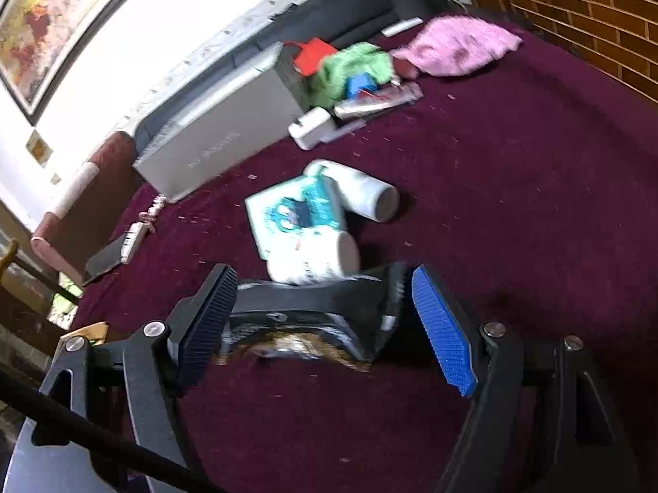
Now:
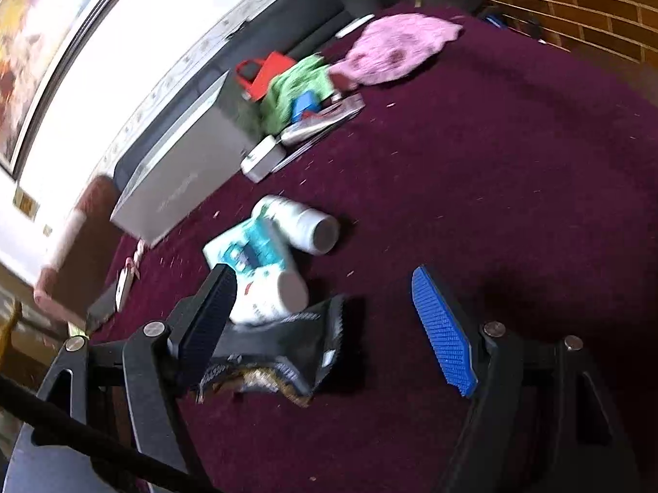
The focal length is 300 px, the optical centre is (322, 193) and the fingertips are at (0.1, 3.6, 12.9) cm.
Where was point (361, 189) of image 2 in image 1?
[419, 168]
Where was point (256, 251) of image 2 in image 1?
[311, 208]
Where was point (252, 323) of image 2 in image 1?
[298, 282]
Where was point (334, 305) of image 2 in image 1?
[395, 271]
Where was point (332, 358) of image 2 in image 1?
[392, 323]
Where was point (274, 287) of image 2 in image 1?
[332, 245]
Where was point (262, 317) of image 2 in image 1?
[311, 276]
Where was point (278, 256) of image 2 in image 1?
[334, 217]
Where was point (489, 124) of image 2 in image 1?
[546, 130]
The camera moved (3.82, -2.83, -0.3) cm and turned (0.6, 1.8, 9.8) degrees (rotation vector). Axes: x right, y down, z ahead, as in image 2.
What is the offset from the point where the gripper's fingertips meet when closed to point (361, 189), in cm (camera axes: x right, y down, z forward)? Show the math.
In image 1: (419, 168)
Lens distortion: too large to triangulate
Depth ≈ 24.7 cm
Right of the camera = (x - centre x) · depth / focal length = (361 - 322) · 24.7 / 300 = 3.2 cm
Down from the camera = (y - centre y) · depth / focal length = (189 - 193) · 24.7 / 300 = -0.3 cm
Offset = (right, down, depth) - fingertips = (3.2, -0.3, 24.7) - (0.1, 3.6, 12.9) = (3.1, -3.9, 11.8) cm
Between the fingers? no
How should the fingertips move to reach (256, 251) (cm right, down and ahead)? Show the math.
In image 1: (311, 208)
Lens distortion: small
With the camera's turn undone = (311, 208) rotated by (-0.6, -1.8, -9.8) degrees = (305, 214)
Disparity in x = 305 - 256 = 49 px
Pixels from centre = 305 - 322 = -17 px
Depth = (focal length · move right - pixels from centre · move ahead) / disparity = (300 · 3.82 - (-17) · (-0.3)) / 49 = (1146 - 5.1) / 49 = 1140.9 / 49 = 23.3 cm
Right of the camera ≈ -5.3 cm
Down from the camera ≈ 4.6 cm
Offset = (right, down, depth) - fingertips = (-5.3, 4.6, 23.3) - (0.1, 3.6, 12.9) = (-5.4, 1.0, 10.4) cm
Between the fingers? no
